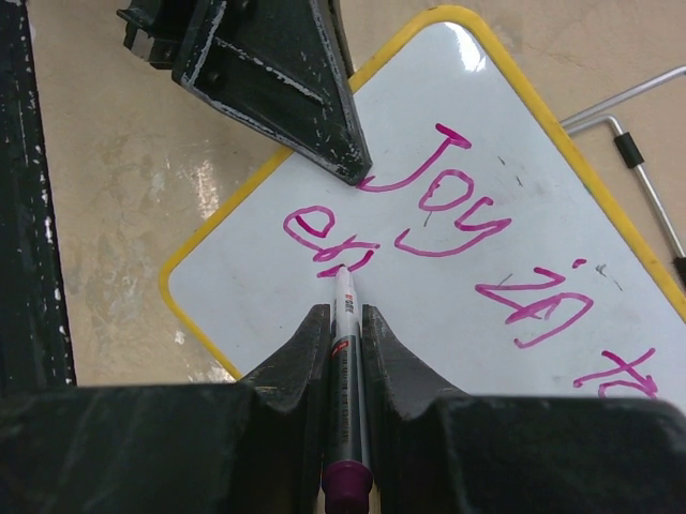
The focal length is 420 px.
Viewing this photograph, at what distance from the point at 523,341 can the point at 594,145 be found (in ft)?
0.675

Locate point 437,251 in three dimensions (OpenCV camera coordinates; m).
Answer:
(0.038, -0.006, 0.187)

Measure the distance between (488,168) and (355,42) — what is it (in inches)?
7.77

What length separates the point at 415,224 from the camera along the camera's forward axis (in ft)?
0.611

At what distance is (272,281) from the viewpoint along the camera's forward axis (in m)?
0.211

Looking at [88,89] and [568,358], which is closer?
[568,358]

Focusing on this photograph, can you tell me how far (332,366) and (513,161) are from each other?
112 mm

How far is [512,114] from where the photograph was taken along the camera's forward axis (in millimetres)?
163

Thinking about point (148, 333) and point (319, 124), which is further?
point (148, 333)

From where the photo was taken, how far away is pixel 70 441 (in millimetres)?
30

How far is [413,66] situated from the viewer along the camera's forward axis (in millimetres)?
167

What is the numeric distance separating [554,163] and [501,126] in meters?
0.025

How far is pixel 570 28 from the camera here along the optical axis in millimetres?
324

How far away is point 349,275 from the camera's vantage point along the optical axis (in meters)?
0.187

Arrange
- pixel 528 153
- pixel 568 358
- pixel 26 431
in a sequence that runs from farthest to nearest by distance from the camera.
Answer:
pixel 568 358 → pixel 528 153 → pixel 26 431

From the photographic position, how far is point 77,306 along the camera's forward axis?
0.931 feet

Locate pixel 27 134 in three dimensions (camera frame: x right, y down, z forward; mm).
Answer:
(-226, -90, 289)

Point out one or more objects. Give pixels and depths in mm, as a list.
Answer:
- small white yellow-rimmed whiteboard (268, 284): 212 mm
- magenta end cap (346, 488): 80 mm
